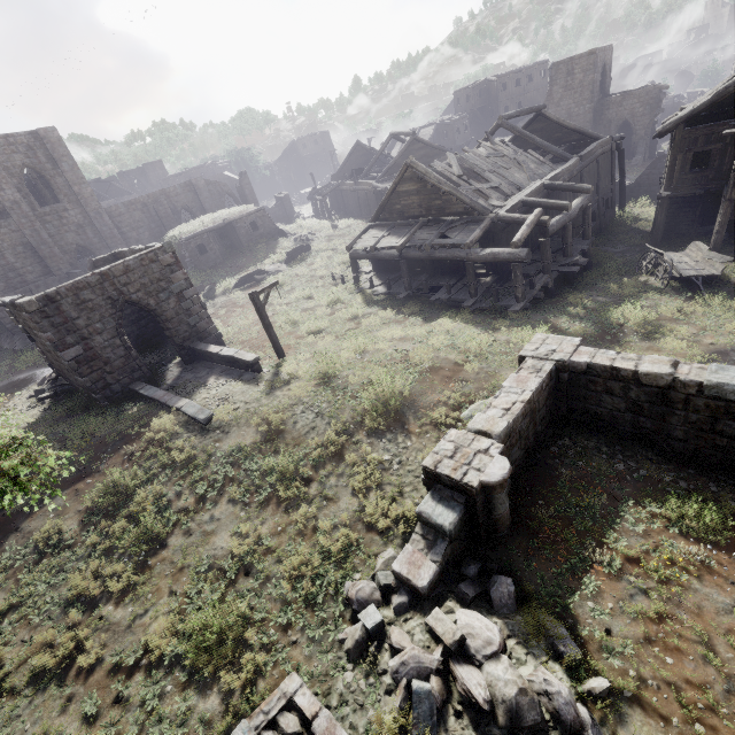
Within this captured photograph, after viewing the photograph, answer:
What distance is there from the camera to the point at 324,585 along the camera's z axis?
7758mm

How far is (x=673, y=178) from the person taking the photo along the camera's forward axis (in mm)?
19688

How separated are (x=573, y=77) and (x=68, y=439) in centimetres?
5274

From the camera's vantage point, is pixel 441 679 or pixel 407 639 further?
pixel 407 639

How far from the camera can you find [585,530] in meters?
7.97

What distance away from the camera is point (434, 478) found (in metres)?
7.82

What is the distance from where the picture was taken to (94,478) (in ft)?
37.1

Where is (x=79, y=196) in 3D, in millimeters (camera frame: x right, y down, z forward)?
(-23252, -13784, 29703)

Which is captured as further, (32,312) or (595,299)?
(595,299)

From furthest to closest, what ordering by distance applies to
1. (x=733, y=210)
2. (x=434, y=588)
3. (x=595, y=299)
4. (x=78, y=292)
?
(x=733, y=210) → (x=595, y=299) → (x=78, y=292) → (x=434, y=588)

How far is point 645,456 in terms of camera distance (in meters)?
9.36

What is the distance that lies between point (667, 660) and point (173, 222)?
42120mm

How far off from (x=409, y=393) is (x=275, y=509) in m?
5.69

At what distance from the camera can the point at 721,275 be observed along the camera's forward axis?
15406mm

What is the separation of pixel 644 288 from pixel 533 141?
499 inches

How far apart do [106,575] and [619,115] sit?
54561 mm

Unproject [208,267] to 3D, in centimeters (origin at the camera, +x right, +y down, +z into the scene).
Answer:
(-1318, -833, 3045)

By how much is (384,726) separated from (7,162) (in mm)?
39191

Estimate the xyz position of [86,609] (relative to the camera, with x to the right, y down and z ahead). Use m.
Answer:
(-6.32, 5.44, 8.27)

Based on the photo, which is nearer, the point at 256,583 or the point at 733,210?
the point at 256,583

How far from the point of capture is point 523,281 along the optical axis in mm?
16297

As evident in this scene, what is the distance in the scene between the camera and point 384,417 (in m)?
12.1

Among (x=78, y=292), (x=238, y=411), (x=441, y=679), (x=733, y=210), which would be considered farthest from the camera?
(x=733, y=210)
